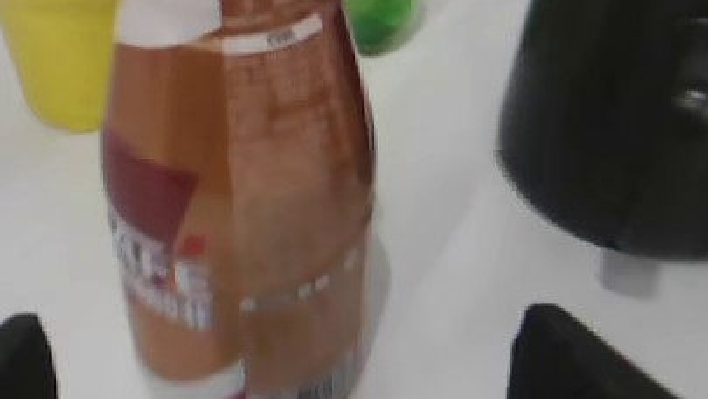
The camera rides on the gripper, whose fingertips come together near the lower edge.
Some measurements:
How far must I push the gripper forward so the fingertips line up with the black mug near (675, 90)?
87 millimeters
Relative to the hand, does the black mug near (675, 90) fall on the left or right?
right
